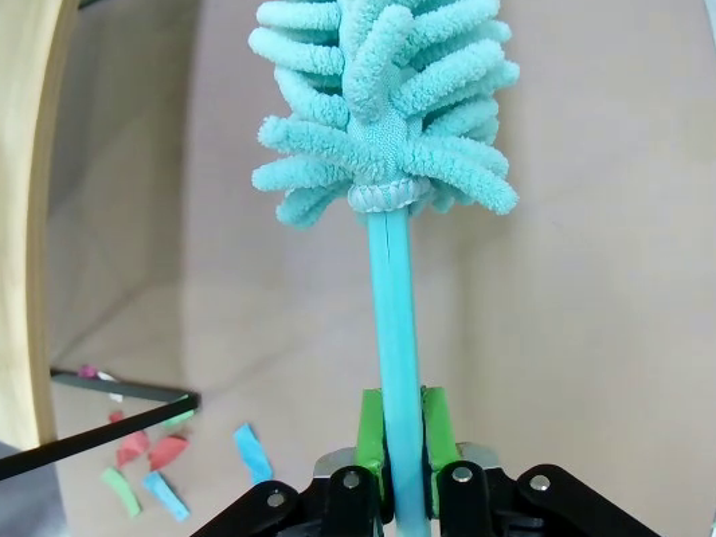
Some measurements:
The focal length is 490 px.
closer to camera (the spot at pixel x=246, y=102 vs the spot at pixel x=16, y=521): the spot at pixel x=246, y=102
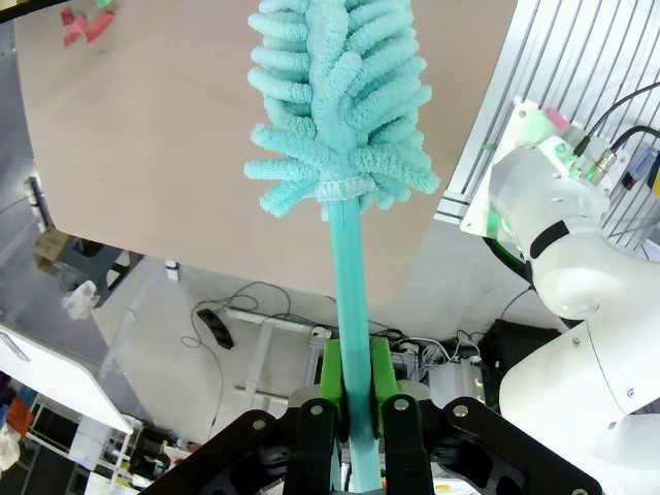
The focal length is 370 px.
closer to camera (the spot at pixel x=334, y=304 vs the spot at pixel x=60, y=262): the spot at pixel x=60, y=262
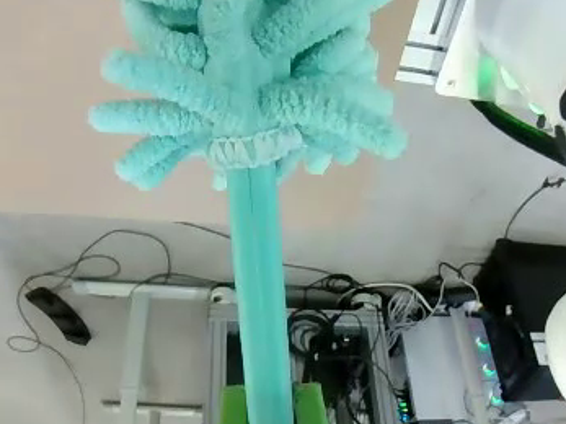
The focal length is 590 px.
closer to camera (the spot at pixel x=271, y=400 vs the spot at pixel x=423, y=46): the spot at pixel x=271, y=400
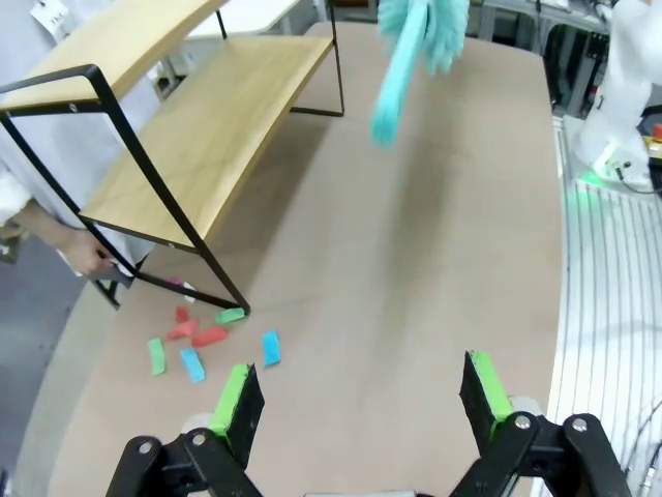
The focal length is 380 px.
closer to camera (the spot at pixel x=103, y=392 vs the spot at pixel x=22, y=289): the spot at pixel x=103, y=392
